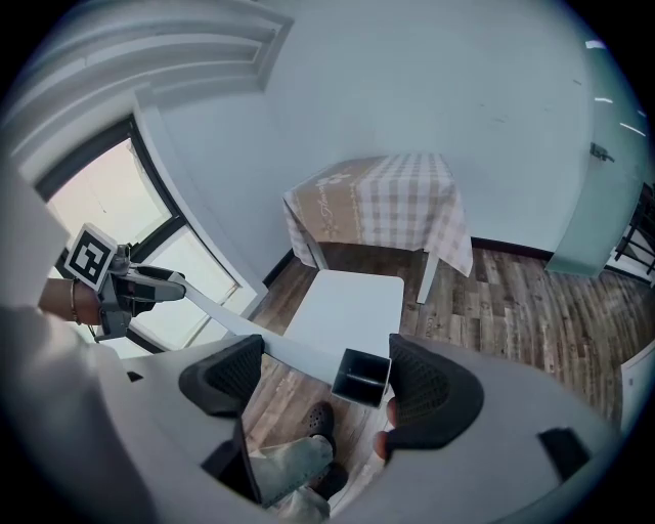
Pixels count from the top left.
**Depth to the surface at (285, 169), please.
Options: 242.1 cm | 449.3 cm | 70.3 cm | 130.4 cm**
130.4 cm

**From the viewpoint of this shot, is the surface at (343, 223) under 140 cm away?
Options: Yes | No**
Yes

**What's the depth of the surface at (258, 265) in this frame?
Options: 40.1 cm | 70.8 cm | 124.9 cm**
124.9 cm

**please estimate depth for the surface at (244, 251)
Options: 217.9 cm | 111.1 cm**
111.1 cm

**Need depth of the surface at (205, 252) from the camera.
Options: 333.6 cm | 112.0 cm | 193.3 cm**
112.0 cm

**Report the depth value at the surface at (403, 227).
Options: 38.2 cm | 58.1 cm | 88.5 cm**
58.1 cm

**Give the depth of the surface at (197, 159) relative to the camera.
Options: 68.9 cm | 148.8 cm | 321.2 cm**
68.9 cm

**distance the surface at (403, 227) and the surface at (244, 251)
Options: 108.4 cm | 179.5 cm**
108.4 cm

